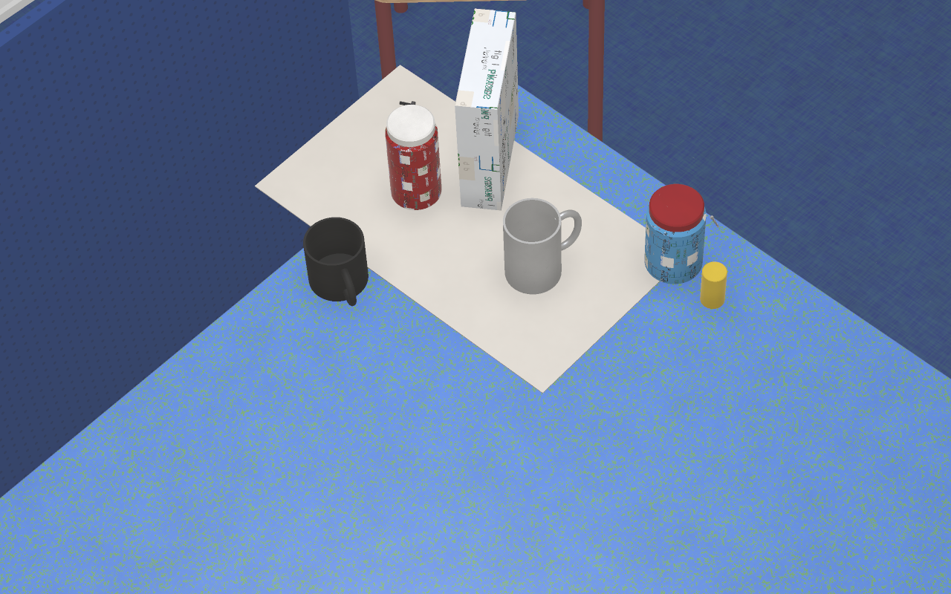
**How far is the box seen at <487, 109> from where the picture was taken?
[a] 1.5 m
[b] 12.1 m
[c] 6.0 m
[d] 3.0 m**
[d]

**If you stretched a string from the mug seen at <336, 259> straight to the cylinder seen at <713, 285>, how long would it be?
[a] 0.5 m
[b] 0.8 m**
[a]

**Distance, the box seen at <487, 109> to the spot at pixel <784, 182>?
[a] 3.2 m
[b] 1.5 m**
[b]

**Taking depth into account, what's the distance between the spot at pixel <700, 269> and the spot at pixel <179, 462>?
[a] 2.6 m
[b] 1.4 m
[c] 0.7 m**
[c]

**What's the depth to the spot at pixel <700, 269>?
[a] 0.7 m
[b] 3.1 m
[c] 1.4 m
[d] 0.3 m**
[b]

**camera distance: the spot at pixel <924, 141> less than the spot at pixel <473, 37>?
[a] No
[b] Yes**
[a]

